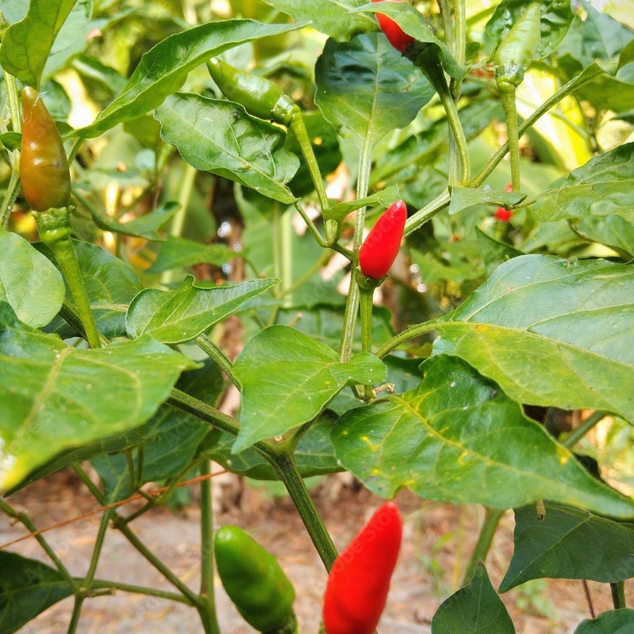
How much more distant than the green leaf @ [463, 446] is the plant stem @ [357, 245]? roughly 5.4 centimetres
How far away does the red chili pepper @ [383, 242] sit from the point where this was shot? roughly 20.4 centimetres
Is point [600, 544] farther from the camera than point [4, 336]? yes
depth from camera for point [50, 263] roughly 19.7 centimetres
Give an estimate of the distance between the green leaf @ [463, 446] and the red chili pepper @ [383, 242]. roughly 6.0 centimetres
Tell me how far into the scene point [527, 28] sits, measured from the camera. roughly 22.2 centimetres
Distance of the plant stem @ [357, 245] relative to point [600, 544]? roughly 10.8 centimetres
